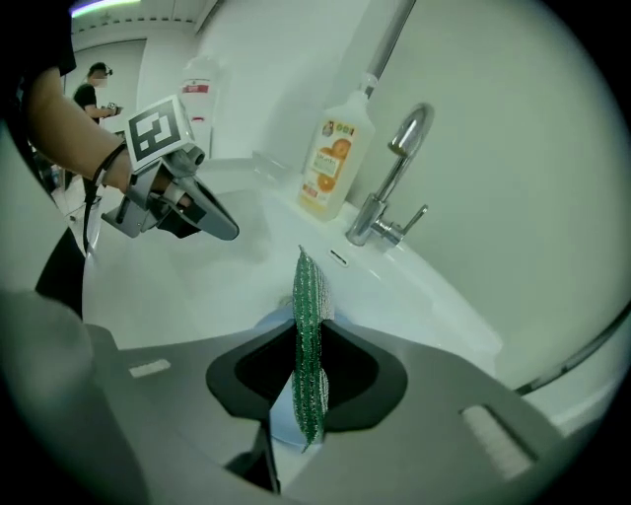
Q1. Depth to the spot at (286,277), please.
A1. 14.1 in

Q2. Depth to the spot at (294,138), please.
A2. 15.3 in

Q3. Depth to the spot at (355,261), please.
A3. 11.1 in

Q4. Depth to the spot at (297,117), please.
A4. 14.0 in

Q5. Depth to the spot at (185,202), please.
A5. 5.1 in

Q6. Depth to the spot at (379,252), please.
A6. 12.3 in

